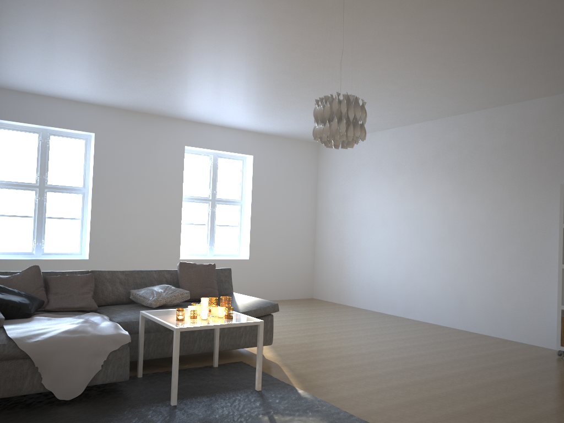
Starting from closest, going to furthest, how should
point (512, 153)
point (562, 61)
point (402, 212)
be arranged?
point (562, 61)
point (512, 153)
point (402, 212)

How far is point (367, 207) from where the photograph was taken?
305 inches

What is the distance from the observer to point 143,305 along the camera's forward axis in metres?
4.47

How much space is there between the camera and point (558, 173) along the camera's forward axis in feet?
17.5

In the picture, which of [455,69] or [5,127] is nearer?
[455,69]

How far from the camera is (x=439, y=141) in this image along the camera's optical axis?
6.66 metres

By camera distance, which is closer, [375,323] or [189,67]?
[189,67]

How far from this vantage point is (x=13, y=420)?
2.81 m

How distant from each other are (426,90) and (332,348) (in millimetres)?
2981

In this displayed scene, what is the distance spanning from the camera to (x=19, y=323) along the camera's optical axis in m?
3.37

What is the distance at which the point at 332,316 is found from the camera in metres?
6.88

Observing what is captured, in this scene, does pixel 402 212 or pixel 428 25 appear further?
pixel 402 212

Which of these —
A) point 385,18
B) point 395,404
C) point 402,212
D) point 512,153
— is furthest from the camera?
point 402,212

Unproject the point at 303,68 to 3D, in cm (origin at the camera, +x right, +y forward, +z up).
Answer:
(22, 486, 150)

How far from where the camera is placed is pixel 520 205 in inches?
223

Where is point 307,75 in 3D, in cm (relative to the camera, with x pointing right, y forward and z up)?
(26, 507, 149)

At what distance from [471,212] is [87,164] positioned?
5176 millimetres

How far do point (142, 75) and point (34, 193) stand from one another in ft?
7.91

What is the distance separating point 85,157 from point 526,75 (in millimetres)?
5535

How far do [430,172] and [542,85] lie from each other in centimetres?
195

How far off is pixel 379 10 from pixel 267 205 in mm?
4933

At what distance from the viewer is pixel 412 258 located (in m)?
6.94

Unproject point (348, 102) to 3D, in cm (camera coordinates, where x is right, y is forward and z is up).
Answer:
(43, 315, 76)
